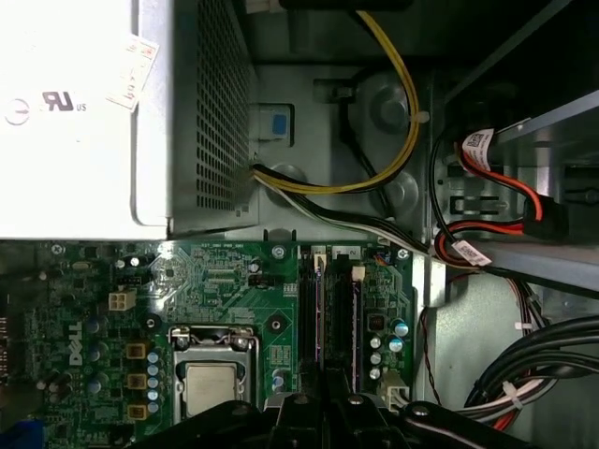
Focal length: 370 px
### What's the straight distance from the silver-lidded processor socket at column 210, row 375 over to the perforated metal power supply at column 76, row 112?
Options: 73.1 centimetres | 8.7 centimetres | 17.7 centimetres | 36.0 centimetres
17.7 centimetres

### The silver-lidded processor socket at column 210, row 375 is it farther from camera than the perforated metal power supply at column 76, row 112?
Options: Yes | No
Yes

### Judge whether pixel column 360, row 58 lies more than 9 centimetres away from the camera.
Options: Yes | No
Yes

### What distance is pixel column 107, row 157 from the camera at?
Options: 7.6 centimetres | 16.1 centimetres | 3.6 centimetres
7.6 centimetres

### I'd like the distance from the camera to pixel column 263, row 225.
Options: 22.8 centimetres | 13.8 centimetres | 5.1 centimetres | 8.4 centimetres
22.8 centimetres

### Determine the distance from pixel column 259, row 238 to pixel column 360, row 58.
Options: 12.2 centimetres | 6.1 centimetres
12.2 centimetres

